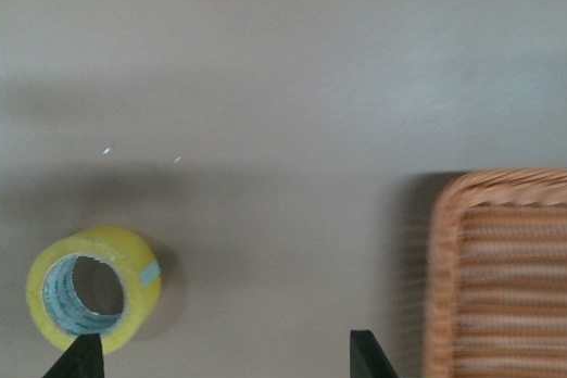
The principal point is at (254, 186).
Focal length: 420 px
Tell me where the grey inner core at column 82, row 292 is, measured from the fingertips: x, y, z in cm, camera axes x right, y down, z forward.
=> [-15.3, 4.1, 23.3]
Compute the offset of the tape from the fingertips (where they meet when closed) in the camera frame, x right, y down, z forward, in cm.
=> [-15.6, 5.4, 19.9]
